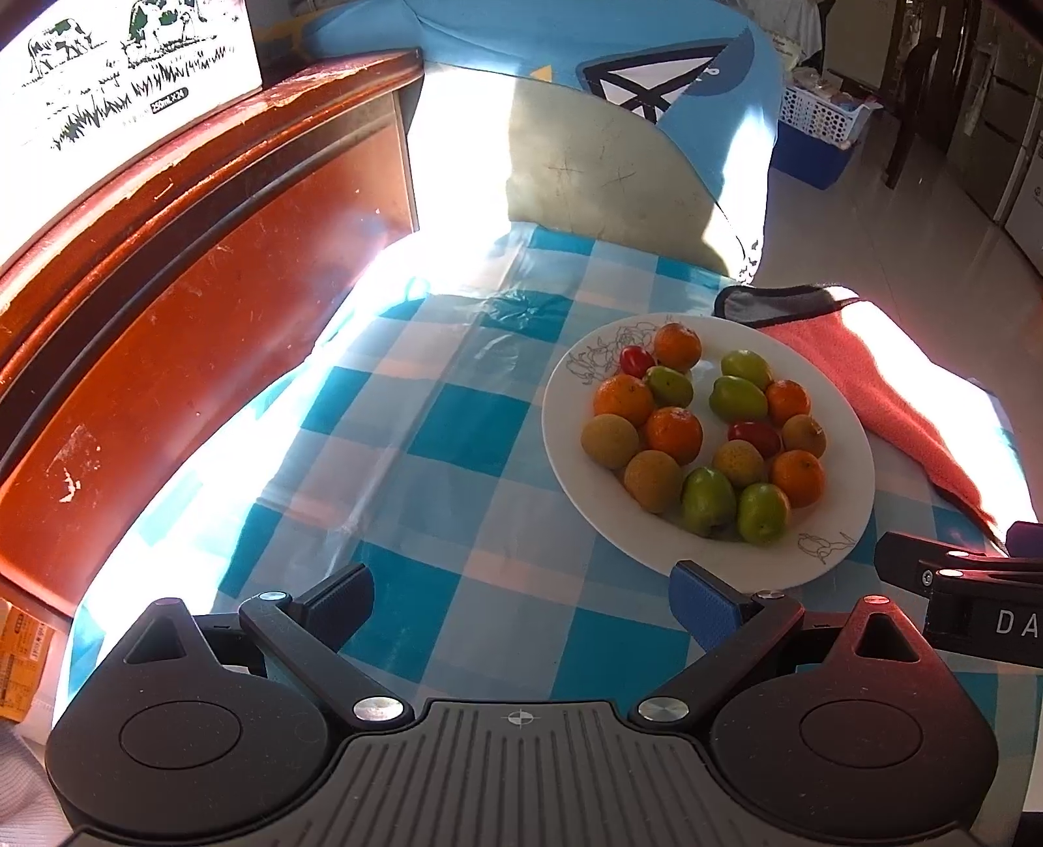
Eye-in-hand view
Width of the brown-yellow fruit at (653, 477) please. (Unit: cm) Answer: 2.7cm.
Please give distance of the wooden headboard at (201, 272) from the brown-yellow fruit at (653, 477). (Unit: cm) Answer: 26.9cm.
